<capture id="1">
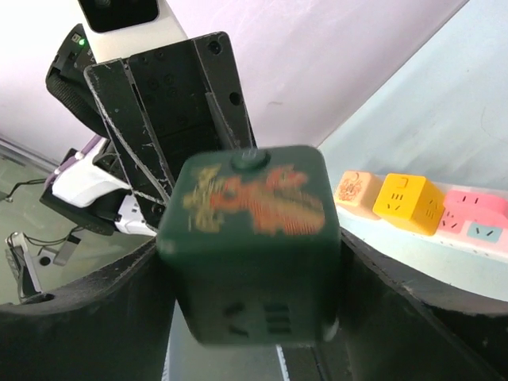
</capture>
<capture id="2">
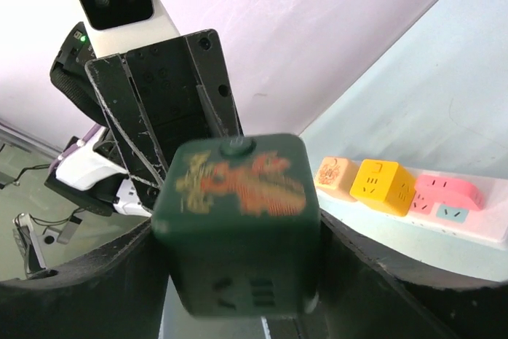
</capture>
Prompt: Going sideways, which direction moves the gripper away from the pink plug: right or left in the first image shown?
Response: left

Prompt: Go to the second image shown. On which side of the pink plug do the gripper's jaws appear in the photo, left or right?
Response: left

